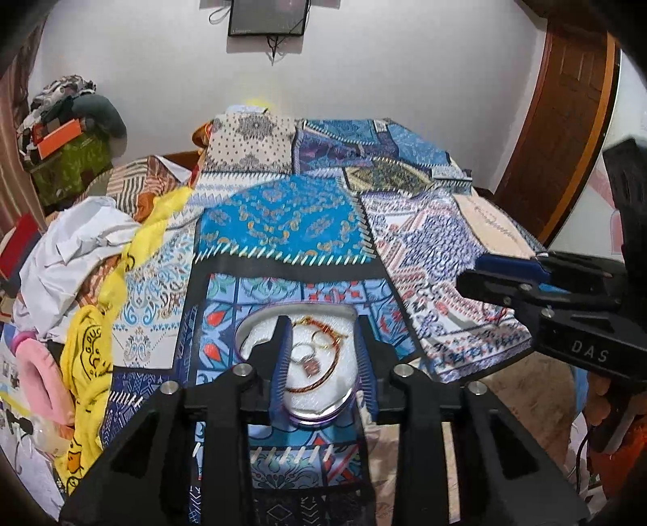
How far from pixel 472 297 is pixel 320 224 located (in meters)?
0.22

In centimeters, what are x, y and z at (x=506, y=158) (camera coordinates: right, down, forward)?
(165.9, -93.5, 167.6)

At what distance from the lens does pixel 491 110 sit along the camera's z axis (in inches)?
53.55

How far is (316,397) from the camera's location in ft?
0.49

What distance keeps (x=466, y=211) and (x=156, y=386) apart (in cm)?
50.6

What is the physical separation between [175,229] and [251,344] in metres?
0.29

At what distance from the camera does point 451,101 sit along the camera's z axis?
132.1cm

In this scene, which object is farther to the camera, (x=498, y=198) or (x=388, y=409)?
(x=498, y=198)

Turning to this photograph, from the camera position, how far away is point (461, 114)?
4.574 ft

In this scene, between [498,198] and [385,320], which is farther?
[498,198]

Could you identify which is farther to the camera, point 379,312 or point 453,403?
point 379,312

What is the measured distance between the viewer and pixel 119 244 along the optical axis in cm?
45.5

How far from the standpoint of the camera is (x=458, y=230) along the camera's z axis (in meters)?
0.29

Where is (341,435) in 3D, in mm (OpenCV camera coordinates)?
(12, 127, 148)

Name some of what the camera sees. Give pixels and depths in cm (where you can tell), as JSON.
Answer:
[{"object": "red-gold beaded bracelet", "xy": [320, 382]}, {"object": "patchwork bedspread", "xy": [283, 219], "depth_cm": 32.5}, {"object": "wooden door", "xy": [566, 121]}, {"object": "thin gold ring", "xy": [324, 342]}, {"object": "reddish stone", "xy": [309, 364], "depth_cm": 17.0}]

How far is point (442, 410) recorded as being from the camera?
6.0cm

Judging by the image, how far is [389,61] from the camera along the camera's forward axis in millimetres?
1100

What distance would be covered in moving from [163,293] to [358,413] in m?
0.24
